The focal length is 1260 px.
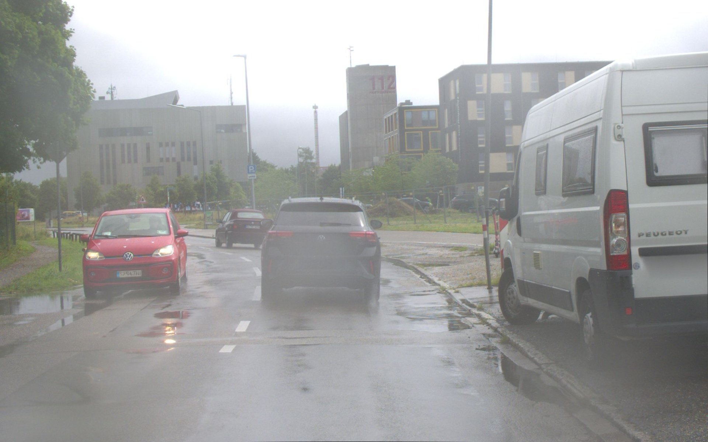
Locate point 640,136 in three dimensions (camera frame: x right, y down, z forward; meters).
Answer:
(2.16, -0.60, 9.44)

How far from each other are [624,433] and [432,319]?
9014mm

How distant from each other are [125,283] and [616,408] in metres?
14.1

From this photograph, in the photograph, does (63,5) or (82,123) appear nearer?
(82,123)

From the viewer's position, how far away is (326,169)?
17.9m

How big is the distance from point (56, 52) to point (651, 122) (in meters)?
26.8

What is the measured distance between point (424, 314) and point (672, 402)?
855 centimetres

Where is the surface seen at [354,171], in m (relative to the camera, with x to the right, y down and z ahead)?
(0.04, -0.63, 17.92)

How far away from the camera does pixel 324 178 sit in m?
17.7

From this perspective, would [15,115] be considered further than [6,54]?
Yes

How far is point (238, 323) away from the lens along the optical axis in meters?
14.9

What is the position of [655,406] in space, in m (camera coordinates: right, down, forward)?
(2.15, 1.34, 8.94)

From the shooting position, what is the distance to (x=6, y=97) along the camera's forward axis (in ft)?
116

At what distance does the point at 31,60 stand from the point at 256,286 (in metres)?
18.2

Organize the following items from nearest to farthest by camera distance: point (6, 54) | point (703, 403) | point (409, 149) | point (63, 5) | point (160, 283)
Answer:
point (703, 403)
point (409, 149)
point (160, 283)
point (6, 54)
point (63, 5)

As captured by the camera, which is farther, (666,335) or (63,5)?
(63,5)

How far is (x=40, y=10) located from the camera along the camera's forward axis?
1408 inches

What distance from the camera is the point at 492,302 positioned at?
16.8 m

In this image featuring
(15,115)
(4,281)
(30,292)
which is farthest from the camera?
(15,115)

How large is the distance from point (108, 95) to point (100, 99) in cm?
46

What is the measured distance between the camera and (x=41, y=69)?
33.5 metres

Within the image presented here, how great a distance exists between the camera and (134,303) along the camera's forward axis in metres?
19.0

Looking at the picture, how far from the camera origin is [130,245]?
2194 cm
